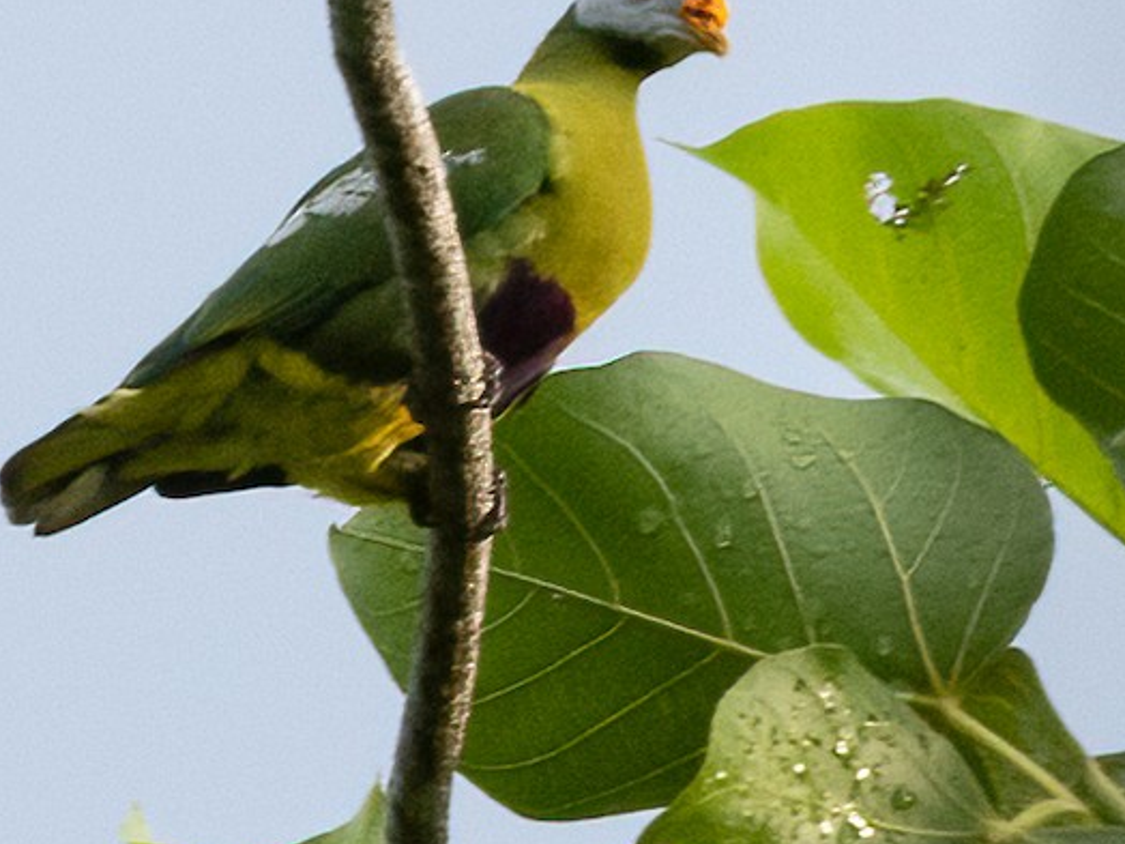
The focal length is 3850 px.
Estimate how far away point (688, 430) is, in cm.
99.6
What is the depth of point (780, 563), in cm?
99.0
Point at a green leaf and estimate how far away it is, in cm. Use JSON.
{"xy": [707, 565], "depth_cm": 99.5}
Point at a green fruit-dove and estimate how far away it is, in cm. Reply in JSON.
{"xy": [340, 284], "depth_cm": 126.2}
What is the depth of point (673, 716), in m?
1.012
